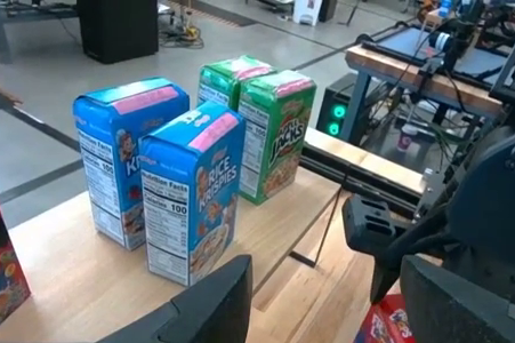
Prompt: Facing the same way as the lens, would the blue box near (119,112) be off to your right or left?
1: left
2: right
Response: 1

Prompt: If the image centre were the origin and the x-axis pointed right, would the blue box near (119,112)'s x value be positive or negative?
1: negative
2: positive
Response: 1

